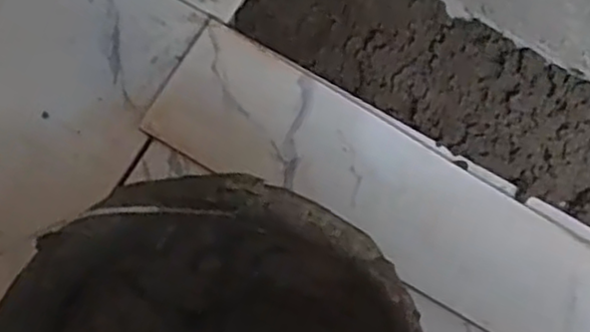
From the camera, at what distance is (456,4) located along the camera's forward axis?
616mm

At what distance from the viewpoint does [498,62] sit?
0.599 metres

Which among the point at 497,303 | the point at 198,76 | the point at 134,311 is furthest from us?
the point at 198,76

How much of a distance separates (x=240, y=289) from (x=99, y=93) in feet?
0.821

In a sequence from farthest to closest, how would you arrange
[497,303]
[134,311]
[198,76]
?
[198,76]
[497,303]
[134,311]

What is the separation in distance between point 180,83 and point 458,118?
0.233 metres

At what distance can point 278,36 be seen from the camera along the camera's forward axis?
63.2 centimetres

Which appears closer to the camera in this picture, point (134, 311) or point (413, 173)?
point (134, 311)

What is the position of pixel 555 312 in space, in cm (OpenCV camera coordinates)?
(20.3, 11.4, 54.1)

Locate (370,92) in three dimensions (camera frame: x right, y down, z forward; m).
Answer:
(0.065, -0.063, 0.611)

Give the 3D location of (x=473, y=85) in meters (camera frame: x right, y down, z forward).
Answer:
(0.152, -0.068, 0.597)

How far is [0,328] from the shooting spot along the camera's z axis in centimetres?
43.2

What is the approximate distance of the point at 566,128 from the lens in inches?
22.96

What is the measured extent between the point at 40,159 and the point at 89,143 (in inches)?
1.57

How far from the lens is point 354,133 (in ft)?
1.927

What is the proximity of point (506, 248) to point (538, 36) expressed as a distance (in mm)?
167

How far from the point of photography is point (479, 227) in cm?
55.9

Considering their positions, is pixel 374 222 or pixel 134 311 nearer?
pixel 134 311

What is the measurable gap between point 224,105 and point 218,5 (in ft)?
0.318

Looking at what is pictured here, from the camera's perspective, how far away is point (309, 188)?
1.899 feet

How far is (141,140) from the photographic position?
2.024 feet
